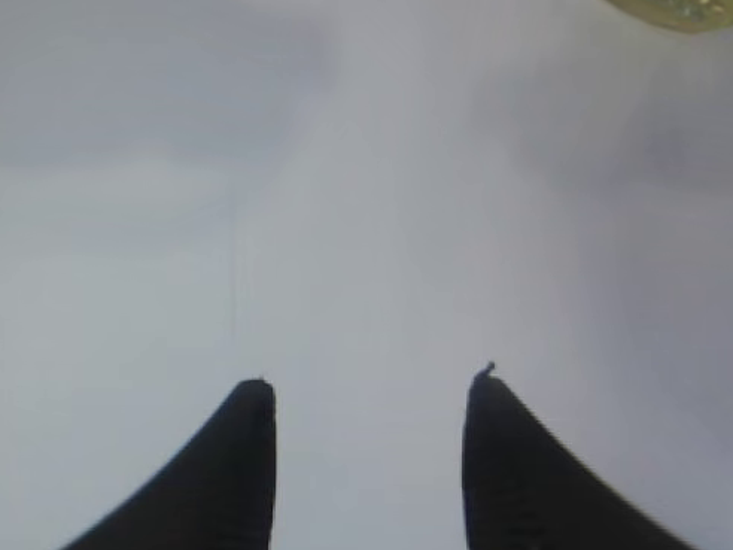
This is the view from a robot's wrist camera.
Query: Let me know the depth of the point at (678, 377).
Result: 287 millimetres
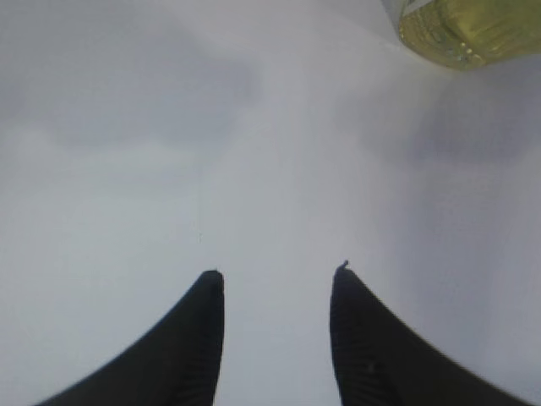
Query: Let me know the depth of the point at (128, 377).
Result: 69 millimetres
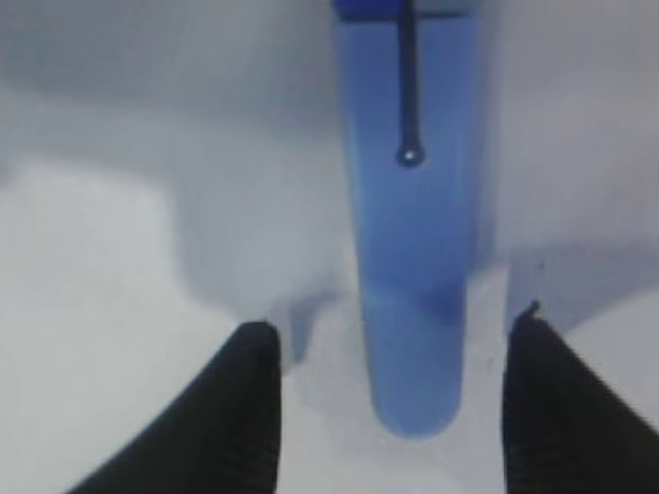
Query: Let me know the depth of the point at (216, 40).
Result: 110 millimetres
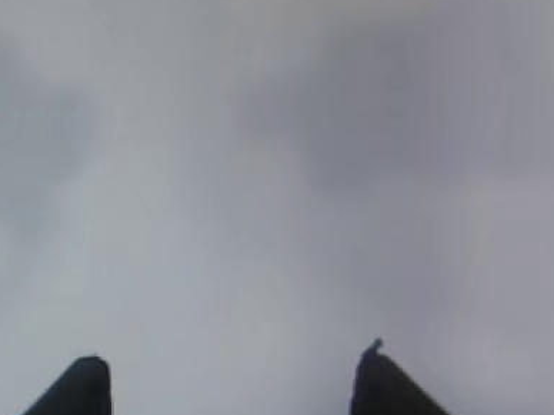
Query: Let me know the depth of the point at (311, 100).
Result: 286 millimetres
